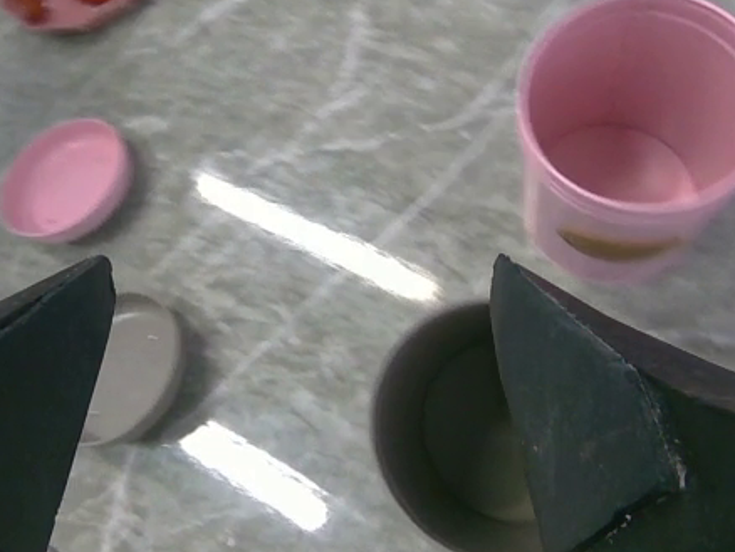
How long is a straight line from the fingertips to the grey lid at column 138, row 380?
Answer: 14.5 inches
